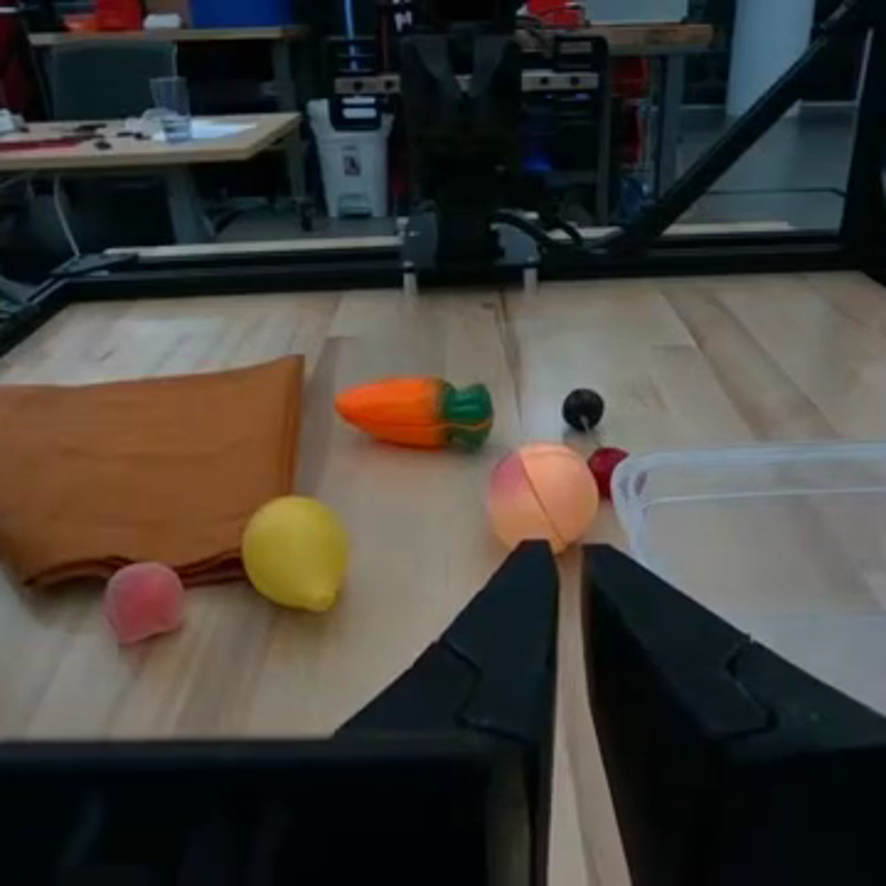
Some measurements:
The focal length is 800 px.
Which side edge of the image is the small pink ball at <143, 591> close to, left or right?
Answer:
left
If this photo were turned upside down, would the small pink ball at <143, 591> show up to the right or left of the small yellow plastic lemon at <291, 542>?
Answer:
right
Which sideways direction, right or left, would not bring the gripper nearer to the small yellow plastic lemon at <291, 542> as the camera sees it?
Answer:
right
